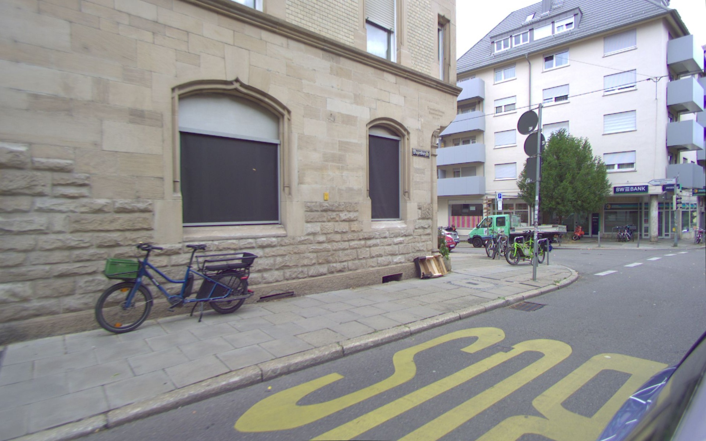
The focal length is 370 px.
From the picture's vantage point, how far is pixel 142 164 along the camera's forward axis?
5156 mm

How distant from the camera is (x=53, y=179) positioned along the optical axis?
452 cm

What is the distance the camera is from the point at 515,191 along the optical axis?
1276 inches

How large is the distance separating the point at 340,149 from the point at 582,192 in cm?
2365

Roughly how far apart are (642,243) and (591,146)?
7519mm

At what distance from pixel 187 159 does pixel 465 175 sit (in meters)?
31.6

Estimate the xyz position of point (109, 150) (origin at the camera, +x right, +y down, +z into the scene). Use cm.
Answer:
(-320, -85, 489)

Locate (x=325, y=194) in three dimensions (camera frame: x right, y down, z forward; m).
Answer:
(-0.46, -0.41, 7.21)

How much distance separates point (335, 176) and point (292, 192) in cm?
103

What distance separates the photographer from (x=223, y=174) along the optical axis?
6069 mm

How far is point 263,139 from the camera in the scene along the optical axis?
6.53m

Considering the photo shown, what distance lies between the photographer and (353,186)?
7.69m

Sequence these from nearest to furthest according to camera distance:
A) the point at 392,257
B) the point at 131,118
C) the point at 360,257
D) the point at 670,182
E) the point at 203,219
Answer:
1. the point at 131,118
2. the point at 203,219
3. the point at 360,257
4. the point at 392,257
5. the point at 670,182

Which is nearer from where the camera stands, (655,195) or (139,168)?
(139,168)

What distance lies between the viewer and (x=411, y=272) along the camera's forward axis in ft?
28.8

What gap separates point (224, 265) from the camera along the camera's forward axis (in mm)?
5392

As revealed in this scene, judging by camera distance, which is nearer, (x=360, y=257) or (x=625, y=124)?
(x=360, y=257)

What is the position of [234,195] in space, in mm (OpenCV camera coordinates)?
(-1933, -343, 6192)

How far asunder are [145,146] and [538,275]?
865 cm

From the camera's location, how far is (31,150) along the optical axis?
4360 mm

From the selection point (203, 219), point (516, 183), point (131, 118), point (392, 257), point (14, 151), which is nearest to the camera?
point (14, 151)

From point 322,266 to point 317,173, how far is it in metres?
1.76

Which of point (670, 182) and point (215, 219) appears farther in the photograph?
point (670, 182)
